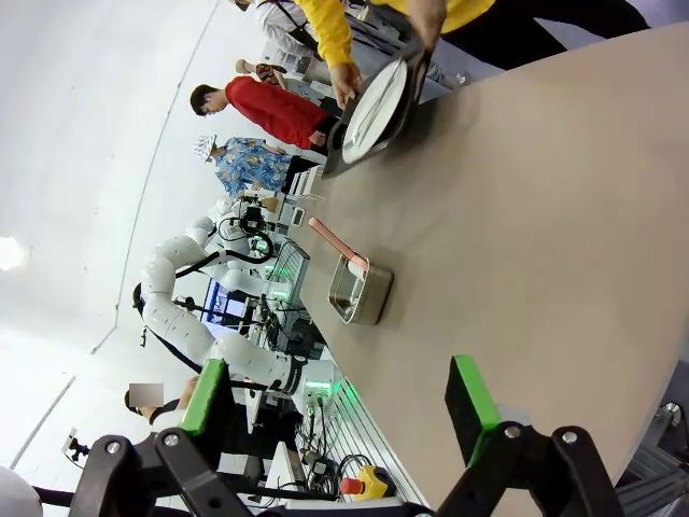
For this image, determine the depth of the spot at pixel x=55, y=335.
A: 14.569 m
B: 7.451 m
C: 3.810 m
C: 3.810 m
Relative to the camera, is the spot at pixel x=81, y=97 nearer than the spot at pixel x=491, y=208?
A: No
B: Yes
A: No
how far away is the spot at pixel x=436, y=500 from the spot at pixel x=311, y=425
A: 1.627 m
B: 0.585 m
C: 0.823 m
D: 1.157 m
C: 0.823 m
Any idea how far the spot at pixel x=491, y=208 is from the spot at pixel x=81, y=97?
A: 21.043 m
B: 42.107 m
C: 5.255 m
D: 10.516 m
C: 5.255 m
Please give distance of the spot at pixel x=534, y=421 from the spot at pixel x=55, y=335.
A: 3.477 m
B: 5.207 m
B: 5.207 m
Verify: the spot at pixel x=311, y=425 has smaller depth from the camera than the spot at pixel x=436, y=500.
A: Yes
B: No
B: No
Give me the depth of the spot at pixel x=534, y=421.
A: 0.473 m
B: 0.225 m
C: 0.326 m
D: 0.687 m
C: 0.326 m
